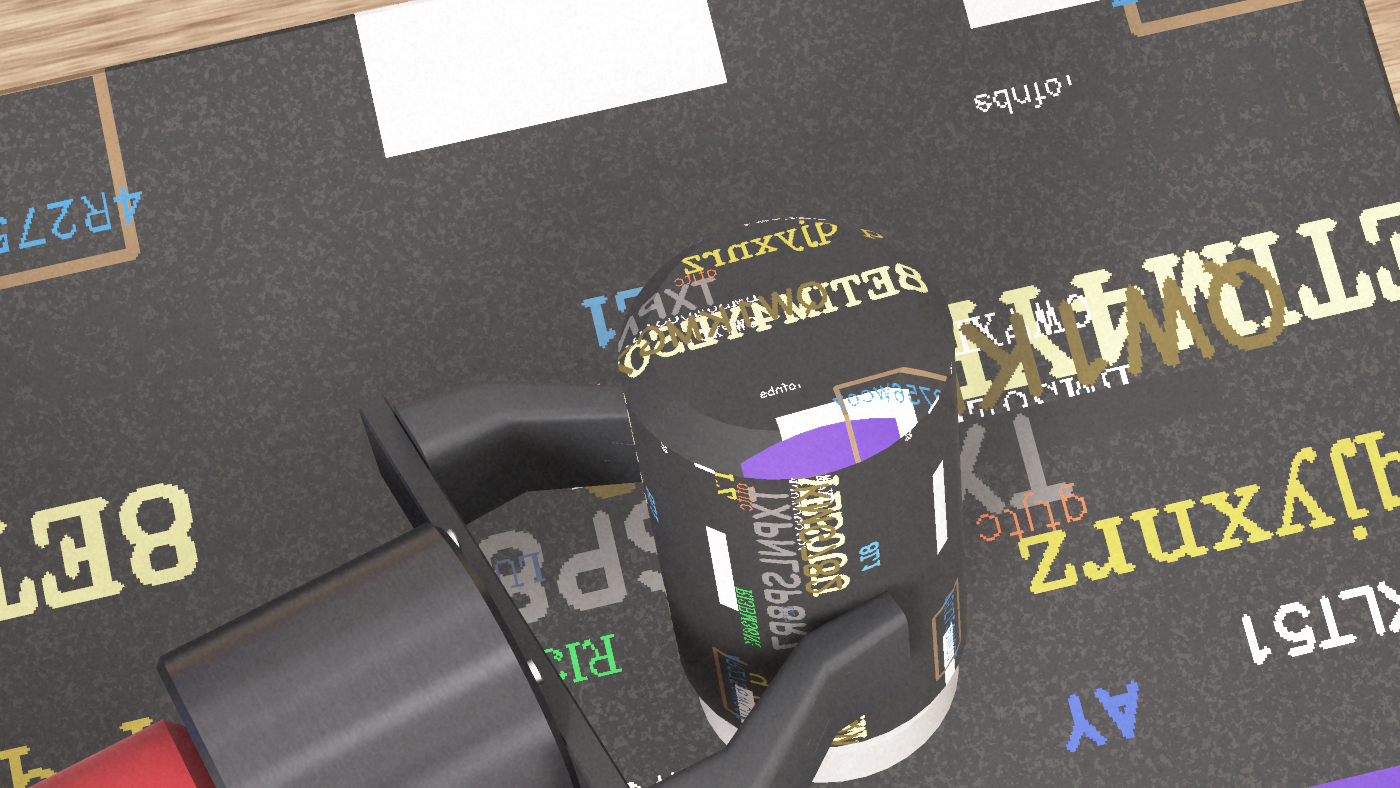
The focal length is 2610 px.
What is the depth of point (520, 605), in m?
0.611
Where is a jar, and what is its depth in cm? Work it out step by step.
Pixel: (801, 464)
Opposite edges: (652, 530), (960, 469)
Size in the image = sqrt((960 - 652)**2 + (530 - 469)**2) = 314 px
Actual size ~ 5.8 cm
Depth = focal length * actual size / size in the image = 2610 * 5.8 / 314 = 48.2 cm
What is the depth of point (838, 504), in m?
0.456
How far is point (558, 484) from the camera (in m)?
0.530
